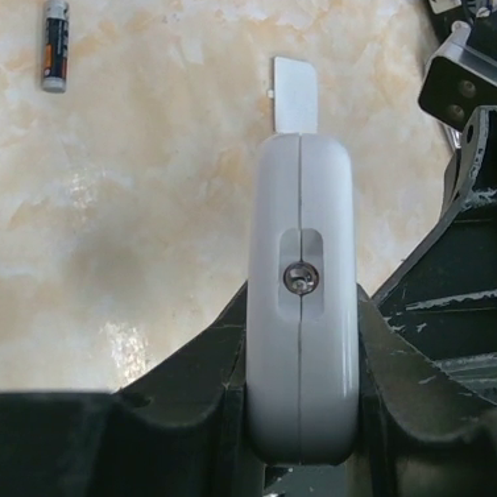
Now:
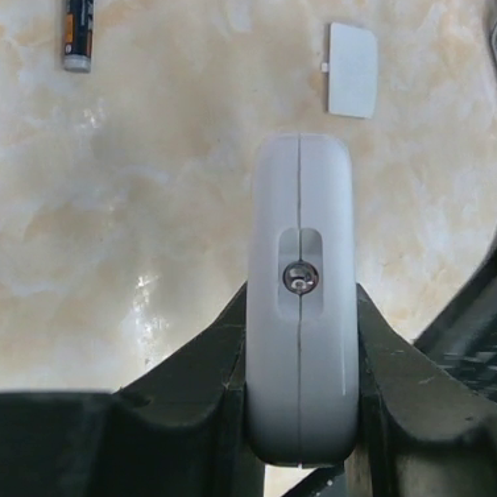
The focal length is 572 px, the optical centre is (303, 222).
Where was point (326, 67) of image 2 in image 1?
[272, 94]
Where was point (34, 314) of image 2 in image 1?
[16, 293]
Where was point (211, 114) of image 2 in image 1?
[170, 130]
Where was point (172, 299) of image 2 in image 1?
[137, 288]
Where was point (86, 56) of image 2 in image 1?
[62, 78]
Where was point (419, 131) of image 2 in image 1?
[361, 151]
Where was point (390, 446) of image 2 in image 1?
on the gripper
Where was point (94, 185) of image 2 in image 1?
[68, 185]
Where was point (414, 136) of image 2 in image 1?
[357, 155]
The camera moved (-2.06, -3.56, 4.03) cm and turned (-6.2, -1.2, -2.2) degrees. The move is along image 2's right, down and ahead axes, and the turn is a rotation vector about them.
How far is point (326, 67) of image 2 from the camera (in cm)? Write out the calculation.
Match in image 1: (272, 94)
Lens distortion: small
With the camera's turn undone = (272, 94) rotated by (6.2, 1.2, 2.2) degrees = (290, 26)
Parallax in y = 26 - 67 = -41 px
Pixels from centre = 26 - 222 = -196 px
Depth = (focal length * move down - pixels from centre * move ahead) / parallax = (572 * (-3.56) - (-196) * 4.03) / (-41) = (-2036.32 - (-789.88)) / (-41) = -1246.44 / (-41) = 30.4 cm
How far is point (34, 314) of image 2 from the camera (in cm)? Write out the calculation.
Match in image 1: (16, 293)
Lens distortion: small
With the camera's turn undone = (16, 293) rotated by (6.2, 1.2, 2.2) degrees = (31, 220)
Parallax in y = 220 - 314 = -94 px
Pixels from centre = 220 - 222 = -2 px
Depth = (focal length * move down - pixels from centre * move ahead) / parallax = (572 * (-3.56) - (-2) * 4.03) / (-94) = (-2036.32 - (-8.06)) / (-94) = -2028.26 / (-94) = 21.6 cm
